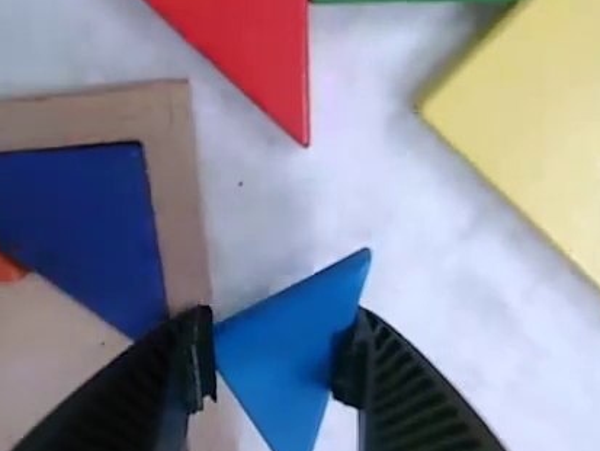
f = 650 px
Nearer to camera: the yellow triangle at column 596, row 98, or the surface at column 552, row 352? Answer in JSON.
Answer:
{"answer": "yellow triangle at column 596, row 98"}
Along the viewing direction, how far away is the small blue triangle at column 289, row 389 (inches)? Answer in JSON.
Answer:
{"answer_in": 5.1}
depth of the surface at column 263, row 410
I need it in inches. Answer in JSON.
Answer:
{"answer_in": 5.1}
